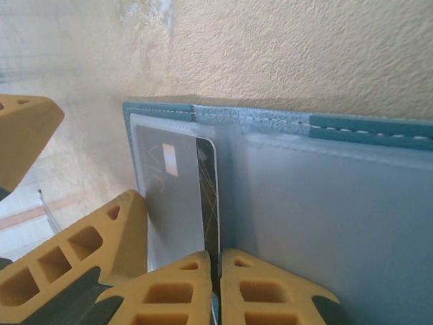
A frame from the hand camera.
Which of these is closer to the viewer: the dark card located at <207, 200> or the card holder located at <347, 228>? card holder
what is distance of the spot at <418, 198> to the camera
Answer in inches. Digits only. 2.0
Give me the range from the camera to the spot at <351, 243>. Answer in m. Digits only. 0.063
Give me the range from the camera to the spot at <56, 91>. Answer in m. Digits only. 0.236
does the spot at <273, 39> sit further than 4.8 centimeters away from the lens Yes
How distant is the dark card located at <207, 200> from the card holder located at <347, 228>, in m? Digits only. 0.044
